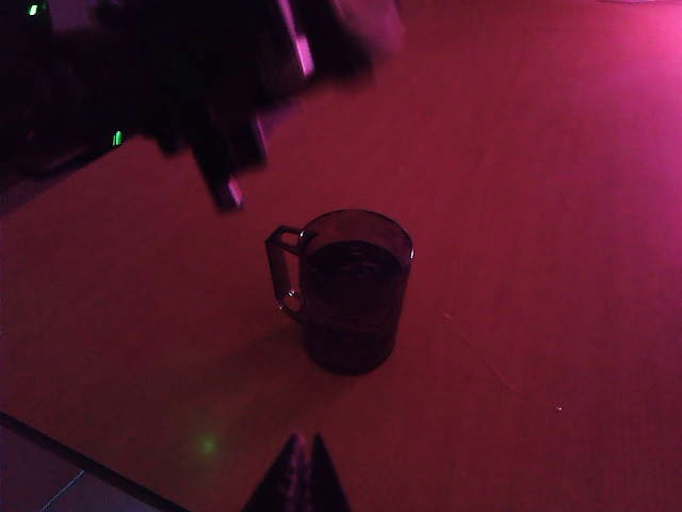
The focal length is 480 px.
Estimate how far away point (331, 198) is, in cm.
52.7
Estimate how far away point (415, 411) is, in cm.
34.2
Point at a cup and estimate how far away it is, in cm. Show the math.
Pixel: (356, 253)
Opposite edges: (332, 211), (362, 372)
Apparent size = √((362 − 332)² + (372 − 211)²) = 164 px
Actual size ≈ 12.1 cm
Distance = focal length × actual size / apparent size = 480 × 12.1 / 164 = 35.4 cm
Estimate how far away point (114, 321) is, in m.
0.394
